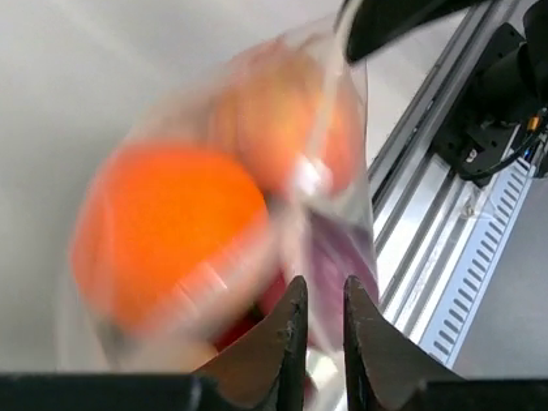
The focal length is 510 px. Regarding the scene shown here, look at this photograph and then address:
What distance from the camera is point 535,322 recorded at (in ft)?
1.522

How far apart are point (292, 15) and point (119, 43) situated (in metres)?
0.152

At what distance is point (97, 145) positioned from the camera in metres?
0.367

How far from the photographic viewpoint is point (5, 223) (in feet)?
1.096

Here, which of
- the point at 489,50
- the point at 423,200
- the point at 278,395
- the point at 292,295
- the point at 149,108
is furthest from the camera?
the point at 489,50

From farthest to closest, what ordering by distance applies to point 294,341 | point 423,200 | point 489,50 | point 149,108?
point 489,50 → point 423,200 → point 149,108 → point 294,341

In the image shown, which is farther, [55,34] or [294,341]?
[55,34]

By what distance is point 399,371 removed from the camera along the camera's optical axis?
0.079 meters

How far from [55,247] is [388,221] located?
0.256m

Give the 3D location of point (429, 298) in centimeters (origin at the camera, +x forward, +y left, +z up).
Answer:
(42.9, -13.6, -8.1)

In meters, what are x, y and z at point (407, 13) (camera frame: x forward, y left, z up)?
(0.185, -0.049, 0.071)

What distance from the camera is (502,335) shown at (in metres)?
0.446

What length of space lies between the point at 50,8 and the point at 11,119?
3.49 inches

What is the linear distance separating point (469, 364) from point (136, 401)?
448mm

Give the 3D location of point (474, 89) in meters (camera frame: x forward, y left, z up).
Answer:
(0.499, -0.202, 0.117)

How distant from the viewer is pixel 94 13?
391 mm

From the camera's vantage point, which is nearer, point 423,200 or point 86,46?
point 86,46

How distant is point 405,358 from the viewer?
8.5 cm

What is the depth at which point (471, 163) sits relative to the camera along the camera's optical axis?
0.470m

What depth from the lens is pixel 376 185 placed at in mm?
440

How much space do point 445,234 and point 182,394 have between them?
1.468 ft

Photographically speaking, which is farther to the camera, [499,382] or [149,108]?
[149,108]

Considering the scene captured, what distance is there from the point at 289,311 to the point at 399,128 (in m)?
0.382
